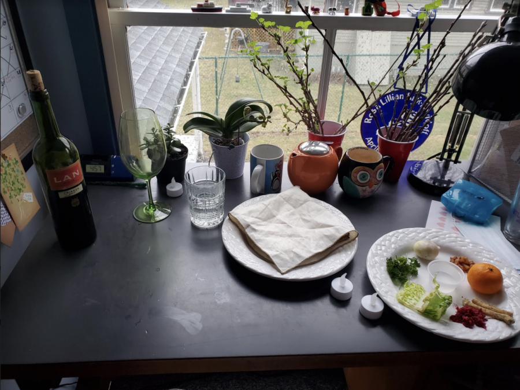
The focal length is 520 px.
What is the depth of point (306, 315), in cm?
86.2
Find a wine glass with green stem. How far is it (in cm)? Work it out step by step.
Position in the image: (143, 157)
Endpoints: (136, 108), (153, 221)
Span in the image = √((153 - 136)² + (221 - 108)²) = 114 px
Actual span ≈ 22.4 cm
Depth = focal length × actual span / span in the image = 520 × 22.4 / 114 = 102.2 cm
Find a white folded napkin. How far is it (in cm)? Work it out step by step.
Position in the image: (291, 230)
Endpoints: (230, 219), (355, 239)
Span in the image = √((355 - 230)² + (239 - 219)²) = 127 px
Actual span ≈ 24.2 cm
Depth = focal length × actual span / span in the image = 520 × 24.2 / 127 = 99.1 cm
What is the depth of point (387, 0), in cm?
126.0
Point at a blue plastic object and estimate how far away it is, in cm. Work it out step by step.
Position in the image: (471, 201)
Endpoints: (442, 194), (496, 208)
Span in the image = √((496 - 442)² + (208 - 194)²) = 56 px
Actual span ≈ 11.7 cm
Depth = focal length × actual span / span in the image = 520 × 11.7 / 56 = 108.6 cm
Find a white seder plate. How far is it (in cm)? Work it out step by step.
Position in the image: (296, 273)
Endpoints: (222, 240), (352, 257)
Span in the image = √((352 - 222)² + (257 - 240)²) = 131 px
Actual span ≈ 24.1 cm
Depth = focal length × actual span / span in the image = 520 × 24.1 / 131 = 95.7 cm
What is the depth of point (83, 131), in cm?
121.7
